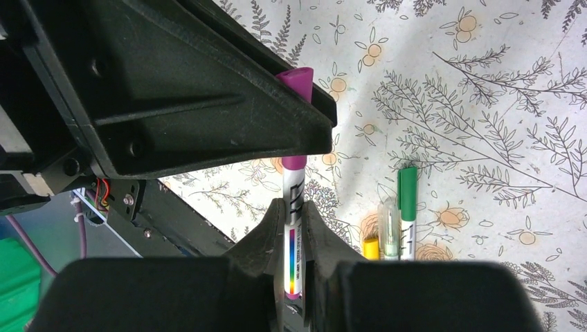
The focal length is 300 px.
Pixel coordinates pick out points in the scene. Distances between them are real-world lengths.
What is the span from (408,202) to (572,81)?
120mm

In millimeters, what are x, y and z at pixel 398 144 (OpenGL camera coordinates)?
(78, 19, -228)

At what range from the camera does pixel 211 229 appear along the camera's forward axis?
1.100 feet

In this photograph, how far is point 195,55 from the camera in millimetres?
94

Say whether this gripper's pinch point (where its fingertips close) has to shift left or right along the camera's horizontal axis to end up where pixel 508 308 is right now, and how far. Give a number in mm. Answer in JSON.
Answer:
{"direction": "right", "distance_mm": 23}

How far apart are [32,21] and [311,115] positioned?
0.083 meters

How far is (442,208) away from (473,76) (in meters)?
0.095

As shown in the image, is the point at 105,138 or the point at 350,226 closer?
the point at 105,138

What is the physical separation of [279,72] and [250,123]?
0.022 meters

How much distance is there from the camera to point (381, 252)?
24.4 centimetres

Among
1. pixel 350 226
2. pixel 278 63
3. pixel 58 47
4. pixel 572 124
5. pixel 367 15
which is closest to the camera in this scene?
pixel 58 47

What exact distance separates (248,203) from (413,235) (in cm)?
15.9

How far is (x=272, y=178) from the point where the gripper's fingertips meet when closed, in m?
0.138

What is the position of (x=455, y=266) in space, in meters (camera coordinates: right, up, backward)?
(0.018, -0.011, -0.034)

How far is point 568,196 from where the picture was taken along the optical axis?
0.188 meters

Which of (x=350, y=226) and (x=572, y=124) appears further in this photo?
(x=350, y=226)

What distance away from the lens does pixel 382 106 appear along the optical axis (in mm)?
227

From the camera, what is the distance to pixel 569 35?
172 mm

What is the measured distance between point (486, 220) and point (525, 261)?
3.7 cm

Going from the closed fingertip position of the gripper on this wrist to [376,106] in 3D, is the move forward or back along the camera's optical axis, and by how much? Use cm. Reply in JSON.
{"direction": "forward", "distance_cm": 7.9}

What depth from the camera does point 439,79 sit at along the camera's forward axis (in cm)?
20.6

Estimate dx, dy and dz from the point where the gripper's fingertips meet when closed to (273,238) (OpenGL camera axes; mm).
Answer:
(-6, -3, 57)

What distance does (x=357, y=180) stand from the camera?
24.8 cm

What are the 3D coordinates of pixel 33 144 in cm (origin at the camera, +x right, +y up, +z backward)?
(-8.1, 0.8, -9.2)

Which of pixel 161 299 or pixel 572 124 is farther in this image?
pixel 572 124

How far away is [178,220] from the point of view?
1.168 feet

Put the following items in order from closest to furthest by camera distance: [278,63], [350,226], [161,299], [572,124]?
1. [161,299]
2. [278,63]
3. [572,124]
4. [350,226]
